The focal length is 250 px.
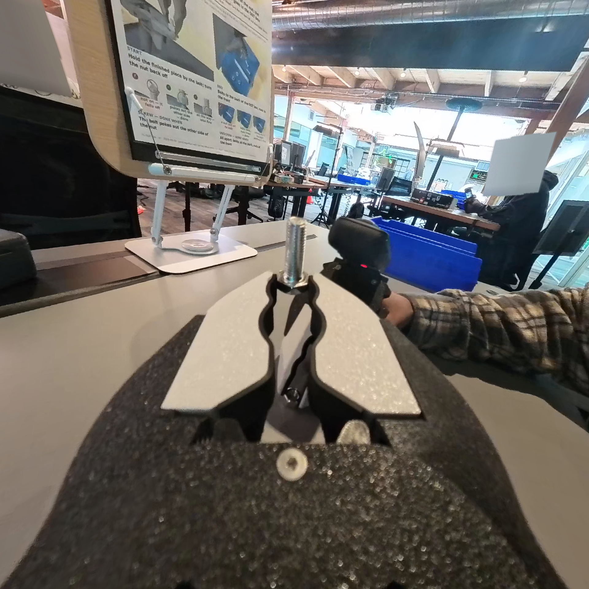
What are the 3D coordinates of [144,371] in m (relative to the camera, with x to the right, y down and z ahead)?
(-0.044, 0.022, 0.072)

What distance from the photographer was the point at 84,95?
0.928 feet

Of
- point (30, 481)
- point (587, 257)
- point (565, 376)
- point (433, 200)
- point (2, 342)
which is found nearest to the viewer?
point (30, 481)

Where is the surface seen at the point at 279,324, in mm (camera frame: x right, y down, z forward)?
(-22, 43, 352)

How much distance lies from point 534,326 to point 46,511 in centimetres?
49.5

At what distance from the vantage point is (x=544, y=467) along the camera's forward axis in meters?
0.23

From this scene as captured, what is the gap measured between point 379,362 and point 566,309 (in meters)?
0.41

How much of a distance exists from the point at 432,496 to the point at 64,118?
120.7cm

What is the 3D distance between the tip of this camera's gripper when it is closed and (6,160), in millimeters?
1130

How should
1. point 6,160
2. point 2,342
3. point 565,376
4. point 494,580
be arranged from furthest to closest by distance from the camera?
point 6,160 → point 565,376 → point 2,342 → point 494,580

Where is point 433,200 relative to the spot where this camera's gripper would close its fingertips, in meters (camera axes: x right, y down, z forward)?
(1.056, -0.705, 1.730)

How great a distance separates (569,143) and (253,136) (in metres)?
7.65

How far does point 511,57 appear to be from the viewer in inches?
119.54

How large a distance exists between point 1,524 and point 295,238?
0.23 m

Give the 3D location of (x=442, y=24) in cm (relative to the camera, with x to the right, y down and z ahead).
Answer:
(187.8, -343.8, 314.2)

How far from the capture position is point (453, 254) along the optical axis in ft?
1.76

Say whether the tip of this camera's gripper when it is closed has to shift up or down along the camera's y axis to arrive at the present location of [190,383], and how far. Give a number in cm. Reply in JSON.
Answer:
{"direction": "down", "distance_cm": 3.5}

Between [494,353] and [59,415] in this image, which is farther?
[494,353]

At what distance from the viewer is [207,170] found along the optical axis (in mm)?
423

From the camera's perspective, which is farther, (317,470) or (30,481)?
(30,481)

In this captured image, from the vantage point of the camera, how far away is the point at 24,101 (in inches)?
27.39

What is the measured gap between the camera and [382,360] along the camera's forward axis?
7.7 cm

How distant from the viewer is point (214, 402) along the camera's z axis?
6.4 cm

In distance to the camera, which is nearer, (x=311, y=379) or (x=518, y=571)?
(x=518, y=571)

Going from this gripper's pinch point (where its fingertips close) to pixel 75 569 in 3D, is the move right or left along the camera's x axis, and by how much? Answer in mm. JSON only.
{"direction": "left", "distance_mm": 32}

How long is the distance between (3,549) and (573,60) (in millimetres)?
5088

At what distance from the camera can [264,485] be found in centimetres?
4.6
